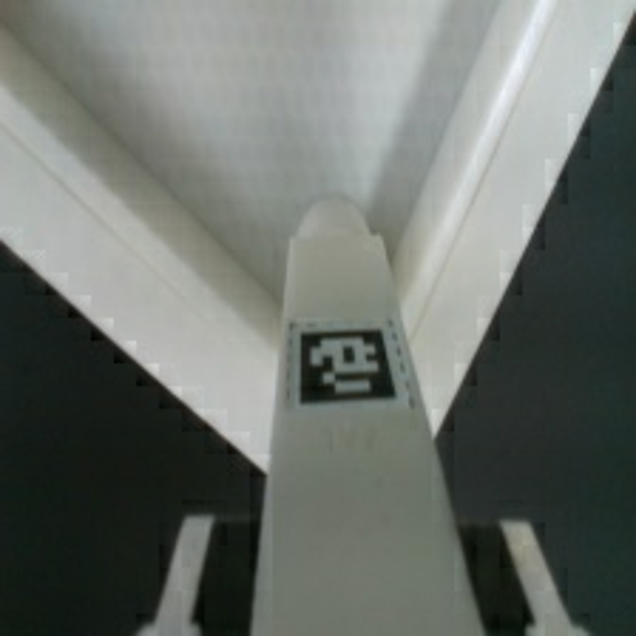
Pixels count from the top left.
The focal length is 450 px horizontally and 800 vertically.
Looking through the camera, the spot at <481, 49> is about 16.2 cm away.
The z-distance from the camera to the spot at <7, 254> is 17.8 cm.
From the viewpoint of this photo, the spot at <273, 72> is 16.4 cm away.
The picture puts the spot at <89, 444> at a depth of 19.7 cm.
